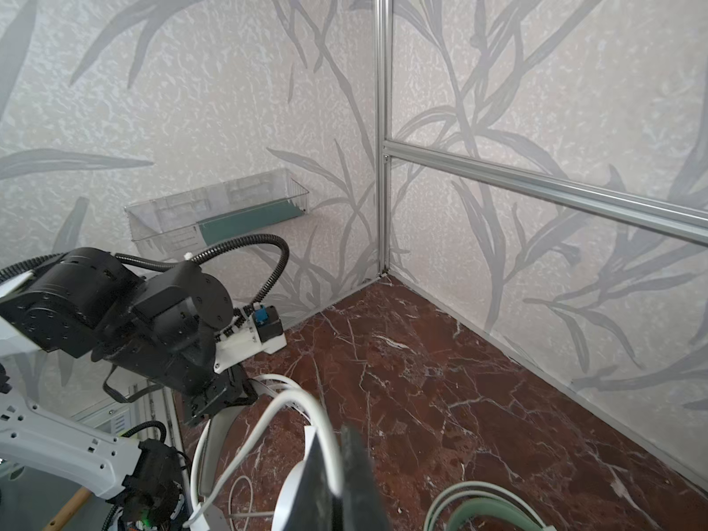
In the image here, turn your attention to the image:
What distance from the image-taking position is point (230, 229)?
2.087ft

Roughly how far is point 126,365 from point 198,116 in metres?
0.487

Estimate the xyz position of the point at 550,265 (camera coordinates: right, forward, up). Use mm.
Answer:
(396, 637, -1)

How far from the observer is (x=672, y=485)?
53.1 centimetres

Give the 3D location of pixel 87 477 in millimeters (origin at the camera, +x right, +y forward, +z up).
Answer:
(-370, 386, -275)

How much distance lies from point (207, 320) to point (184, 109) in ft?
1.585

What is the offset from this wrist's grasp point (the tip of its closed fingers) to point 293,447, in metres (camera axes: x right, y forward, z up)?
(-0.115, 0.496, -0.290)

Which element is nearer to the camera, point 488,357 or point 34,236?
point 34,236

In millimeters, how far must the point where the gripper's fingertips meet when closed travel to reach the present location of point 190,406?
318

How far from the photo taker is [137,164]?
552 mm

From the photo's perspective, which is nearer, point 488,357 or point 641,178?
point 641,178

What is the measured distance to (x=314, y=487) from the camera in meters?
0.066

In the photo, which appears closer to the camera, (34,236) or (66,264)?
(66,264)

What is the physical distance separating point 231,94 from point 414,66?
423mm

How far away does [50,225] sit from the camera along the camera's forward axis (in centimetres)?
50.6

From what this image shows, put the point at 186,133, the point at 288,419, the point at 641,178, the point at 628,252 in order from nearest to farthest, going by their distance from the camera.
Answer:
the point at 641,178, the point at 628,252, the point at 186,133, the point at 288,419

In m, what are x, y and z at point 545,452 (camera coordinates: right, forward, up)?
(0.350, 0.574, -0.322)

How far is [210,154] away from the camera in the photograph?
2.035ft

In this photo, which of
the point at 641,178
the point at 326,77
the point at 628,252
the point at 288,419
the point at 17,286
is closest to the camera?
the point at 17,286

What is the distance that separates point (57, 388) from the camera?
2.013 ft

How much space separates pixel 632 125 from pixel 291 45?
61.8cm

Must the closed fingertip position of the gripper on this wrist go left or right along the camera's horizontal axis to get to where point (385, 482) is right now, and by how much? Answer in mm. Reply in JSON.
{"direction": "right", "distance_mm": 63}

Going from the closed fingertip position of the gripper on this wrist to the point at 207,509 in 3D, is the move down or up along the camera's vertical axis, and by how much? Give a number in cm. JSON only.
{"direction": "down", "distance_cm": 21.1}

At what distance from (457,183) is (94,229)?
0.786 m

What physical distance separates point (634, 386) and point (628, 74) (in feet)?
1.647

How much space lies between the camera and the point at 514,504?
1.682 feet

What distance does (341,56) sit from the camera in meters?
0.711
